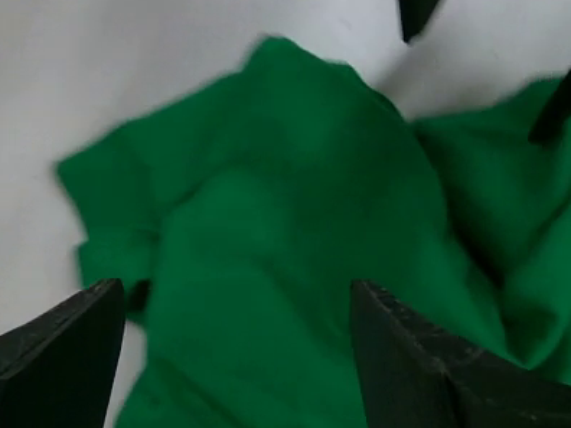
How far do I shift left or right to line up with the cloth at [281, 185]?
Right by 2.0 centimetres.
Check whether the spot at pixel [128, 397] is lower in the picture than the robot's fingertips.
Yes.
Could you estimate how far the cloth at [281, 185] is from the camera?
Around 29.0 centimetres.
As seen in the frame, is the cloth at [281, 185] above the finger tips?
Yes.
